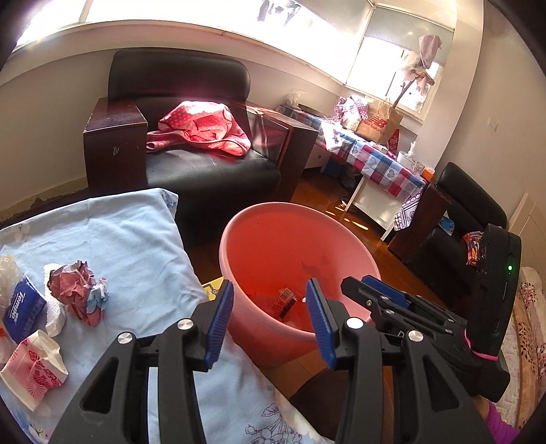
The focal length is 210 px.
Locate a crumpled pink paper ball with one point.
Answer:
[76, 287]

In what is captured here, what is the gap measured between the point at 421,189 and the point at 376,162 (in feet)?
1.132

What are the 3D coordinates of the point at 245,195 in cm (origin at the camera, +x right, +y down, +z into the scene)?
(-9.7, -14.0, 79.8)

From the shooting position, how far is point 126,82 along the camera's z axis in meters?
0.589

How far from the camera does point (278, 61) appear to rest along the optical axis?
1.177m

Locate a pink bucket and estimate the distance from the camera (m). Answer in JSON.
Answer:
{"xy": [239, 253], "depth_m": 0.296}

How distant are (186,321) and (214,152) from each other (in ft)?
2.686

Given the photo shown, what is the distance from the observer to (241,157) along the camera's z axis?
32.52 inches

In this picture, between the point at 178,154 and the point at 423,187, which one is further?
the point at 423,187

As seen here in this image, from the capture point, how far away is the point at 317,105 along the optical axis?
181.0 centimetres

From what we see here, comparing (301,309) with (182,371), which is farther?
(301,309)

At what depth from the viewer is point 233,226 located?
0.263 m

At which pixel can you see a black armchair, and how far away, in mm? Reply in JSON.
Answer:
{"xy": [211, 171], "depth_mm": 687}

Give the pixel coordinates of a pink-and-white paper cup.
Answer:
[32,372]

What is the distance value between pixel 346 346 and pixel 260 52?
158.9 centimetres

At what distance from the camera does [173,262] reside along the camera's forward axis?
22.9 centimetres

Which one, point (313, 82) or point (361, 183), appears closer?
point (361, 183)

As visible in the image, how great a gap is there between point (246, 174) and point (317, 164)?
4.109ft

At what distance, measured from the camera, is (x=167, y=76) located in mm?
703

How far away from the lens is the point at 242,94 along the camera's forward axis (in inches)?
40.24

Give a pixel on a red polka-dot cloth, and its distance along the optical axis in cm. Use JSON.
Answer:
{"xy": [201, 130], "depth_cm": 78.9}

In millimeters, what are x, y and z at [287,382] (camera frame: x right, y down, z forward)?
(53, 487, 553)

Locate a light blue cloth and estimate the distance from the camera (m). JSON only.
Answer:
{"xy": [129, 239], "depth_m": 0.237}
